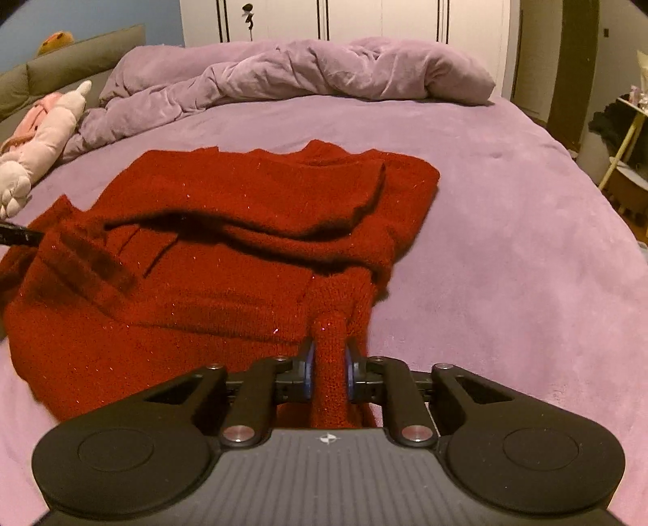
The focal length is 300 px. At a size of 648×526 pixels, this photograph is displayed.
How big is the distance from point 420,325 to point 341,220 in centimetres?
10.5

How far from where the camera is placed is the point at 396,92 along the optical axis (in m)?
0.706

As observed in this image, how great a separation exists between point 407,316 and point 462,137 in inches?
17.38

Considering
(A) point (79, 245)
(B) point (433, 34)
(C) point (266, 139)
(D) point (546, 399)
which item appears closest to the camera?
(D) point (546, 399)

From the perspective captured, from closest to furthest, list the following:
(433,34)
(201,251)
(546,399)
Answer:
(546,399) < (201,251) < (433,34)

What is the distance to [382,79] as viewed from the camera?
27.37 inches

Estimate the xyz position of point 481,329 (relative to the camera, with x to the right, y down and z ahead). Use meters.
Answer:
(0.107, 0.040, 0.191)

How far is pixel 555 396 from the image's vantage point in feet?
0.466

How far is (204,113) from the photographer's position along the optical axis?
79.0 cm

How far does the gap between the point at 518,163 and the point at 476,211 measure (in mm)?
209

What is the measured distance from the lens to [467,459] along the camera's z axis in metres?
0.045

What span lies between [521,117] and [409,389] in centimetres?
94.0

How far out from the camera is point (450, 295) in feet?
0.713

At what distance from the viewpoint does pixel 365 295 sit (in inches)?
7.70

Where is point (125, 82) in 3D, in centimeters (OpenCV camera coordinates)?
(-91.4, -85.8, 92.9)

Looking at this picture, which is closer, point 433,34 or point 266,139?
point 266,139

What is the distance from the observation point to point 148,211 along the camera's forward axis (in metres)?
0.274

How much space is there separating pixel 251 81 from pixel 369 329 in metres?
0.894

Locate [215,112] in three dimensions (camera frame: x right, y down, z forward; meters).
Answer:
(-0.337, -0.482, 0.775)

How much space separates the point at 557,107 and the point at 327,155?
12.007 feet

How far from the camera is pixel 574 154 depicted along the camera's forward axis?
6.253 ft

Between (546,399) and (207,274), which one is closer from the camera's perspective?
(546,399)

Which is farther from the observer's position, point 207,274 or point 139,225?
point 139,225
